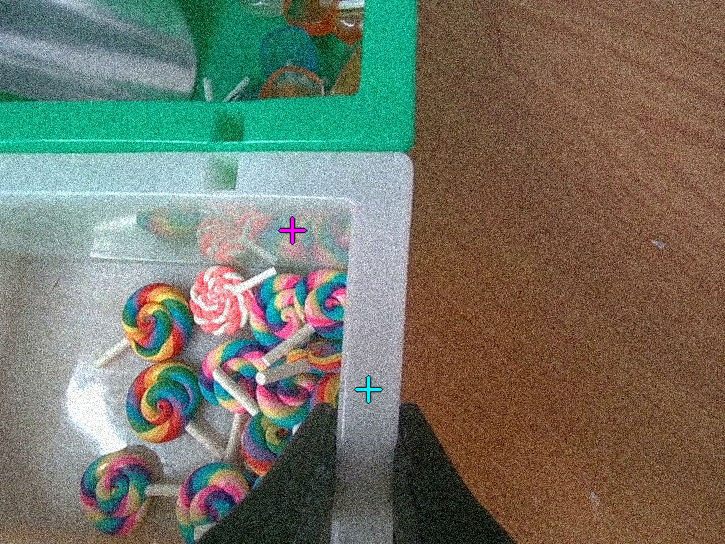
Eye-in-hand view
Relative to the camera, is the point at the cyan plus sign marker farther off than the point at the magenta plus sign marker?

Nope

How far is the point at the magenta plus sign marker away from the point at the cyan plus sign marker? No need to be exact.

43 mm

